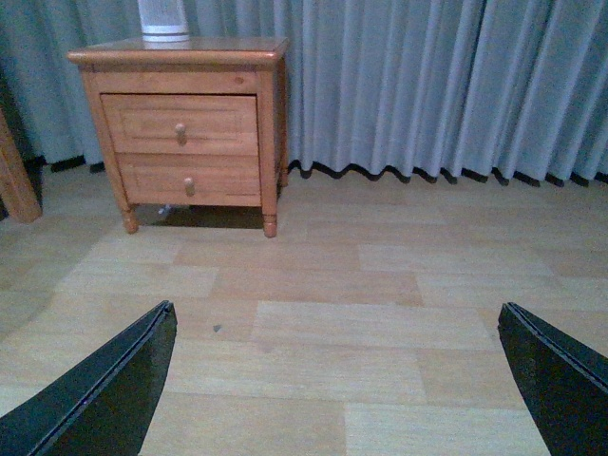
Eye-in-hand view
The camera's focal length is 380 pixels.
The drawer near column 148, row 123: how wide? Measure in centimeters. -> 13.8 centimeters.
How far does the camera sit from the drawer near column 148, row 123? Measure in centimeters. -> 91.1 centimeters.
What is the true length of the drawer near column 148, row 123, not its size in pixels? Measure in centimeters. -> 36.8 centimeters.
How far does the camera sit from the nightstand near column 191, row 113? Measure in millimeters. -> 892 millimeters.
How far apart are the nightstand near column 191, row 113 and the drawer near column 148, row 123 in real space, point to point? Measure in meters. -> 0.113 meters.
